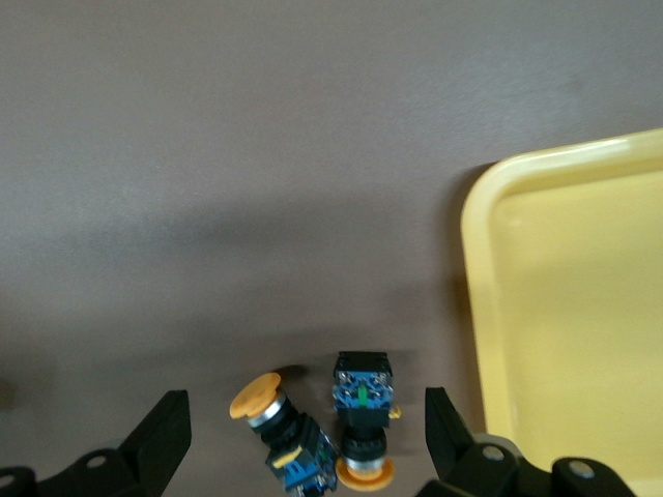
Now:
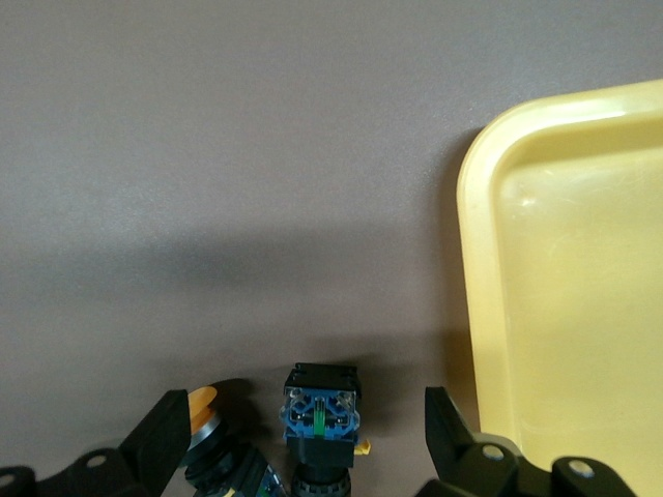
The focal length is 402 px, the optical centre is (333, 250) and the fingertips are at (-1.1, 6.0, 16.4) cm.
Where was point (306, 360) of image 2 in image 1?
[346, 348]
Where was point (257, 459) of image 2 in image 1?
[312, 424]
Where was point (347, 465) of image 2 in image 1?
[384, 426]
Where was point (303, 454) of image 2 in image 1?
[351, 419]
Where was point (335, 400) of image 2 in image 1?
[373, 379]
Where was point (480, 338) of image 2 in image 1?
[480, 330]
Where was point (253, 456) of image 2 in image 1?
[309, 422]
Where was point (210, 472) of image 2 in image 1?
[282, 436]
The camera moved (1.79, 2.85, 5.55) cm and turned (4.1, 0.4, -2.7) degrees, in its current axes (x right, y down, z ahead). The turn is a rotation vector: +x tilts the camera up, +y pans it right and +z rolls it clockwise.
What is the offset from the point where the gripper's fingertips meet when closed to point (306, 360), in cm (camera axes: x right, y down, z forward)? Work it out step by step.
Match in image 1: (346, 348)
Lens distortion: small
Without the rotation = (346, 348) rotated by (-4.1, -0.4, 2.7) degrees = (338, 379)
Shift in x = 338 - 306 = 32 px
Pixels from centre = 338 - 333 = 5 px
Depth = (focal length * move right - pixels from centre * move ahead) / shift = (402 * 1.79 - 5 * 5.55) / 32 = (719.58 - 27.75) / 32 = 691.83 / 32 = 21.6 cm
Right of the camera = (x - centre x) * depth / focal length = (306 - 333) * 21.6 / 402 = -1.5 cm
Down from the camera = (y - centre y) * depth / focal length = (360 - 250) * 21.6 / 402 = 5.9 cm
From the fingertips = (right, down, depth) - fingertips = (-1.5, 5.9, 21.6) - (-1.1, 6.0, 16.4) = (-0.4, -0.1, 5.2) cm
Would the fingertips close on that exact spot? no
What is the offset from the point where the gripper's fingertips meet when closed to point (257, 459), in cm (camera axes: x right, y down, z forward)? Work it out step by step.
Match in image 1: (312, 424)
Lens distortion: small
Without the rotation = (312, 424) rotated by (-4.1, -0.4, 2.7) degrees = (299, 458)
Shift in x = 299 - 257 = 42 px
Pixels from centre = 299 - 333 = -34 px
Depth = (focal length * move right - pixels from centre * move ahead) / shift = (402 * 1.79 - (-34) * 5.55) / 42 = (719.58 - (-188.7)) / 42 = 908.28 / 42 = 21.6 cm
Right of the camera = (x - centre x) * depth / focal length = (257 - 333) * 21.6 / 402 = -4.1 cm
Down from the camera = (y - centre y) * depth / focal length = (459 - 250) * 21.6 / 402 = 11.2 cm
From the fingertips = (right, down, depth) - fingertips = (-4.1, 11.2, 21.6) - (-1.1, 6.0, 16.4) = (-3.0, 5.2, 5.2) cm
Would the fingertips close on that exact spot? no
